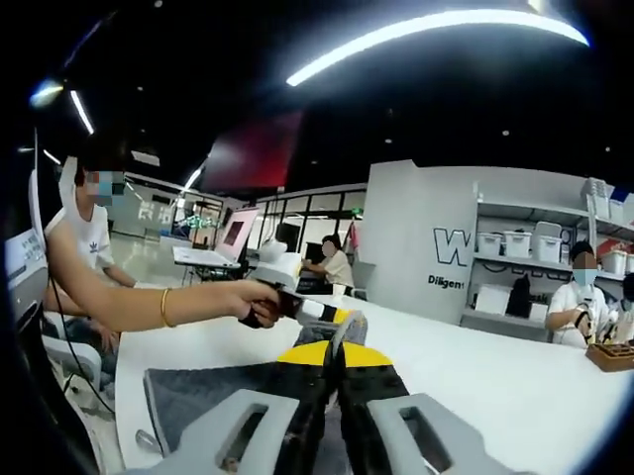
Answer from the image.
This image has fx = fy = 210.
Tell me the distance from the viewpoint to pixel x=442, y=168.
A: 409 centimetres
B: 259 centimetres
B
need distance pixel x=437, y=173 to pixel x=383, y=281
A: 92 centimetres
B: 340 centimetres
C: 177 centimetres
C
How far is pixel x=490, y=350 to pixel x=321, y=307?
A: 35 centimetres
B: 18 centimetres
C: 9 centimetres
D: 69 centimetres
D
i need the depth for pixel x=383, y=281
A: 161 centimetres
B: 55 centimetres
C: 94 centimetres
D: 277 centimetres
D
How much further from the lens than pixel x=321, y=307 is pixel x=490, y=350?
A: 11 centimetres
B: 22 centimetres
B
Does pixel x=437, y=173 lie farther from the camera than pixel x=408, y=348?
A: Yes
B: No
A
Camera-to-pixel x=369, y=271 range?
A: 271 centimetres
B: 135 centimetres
A
